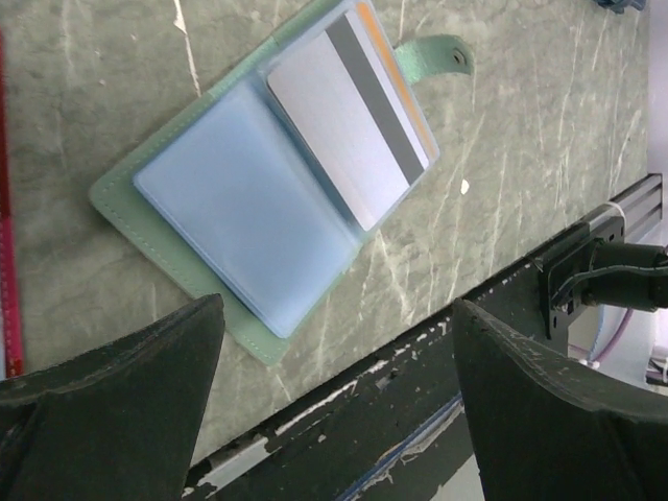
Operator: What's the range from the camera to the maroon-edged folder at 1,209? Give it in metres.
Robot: I'd estimate 0.139 metres.
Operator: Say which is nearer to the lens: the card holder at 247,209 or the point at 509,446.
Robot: The point at 509,446 is the nearer one.
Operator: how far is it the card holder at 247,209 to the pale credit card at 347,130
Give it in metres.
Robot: Straight line: 0.059 metres.
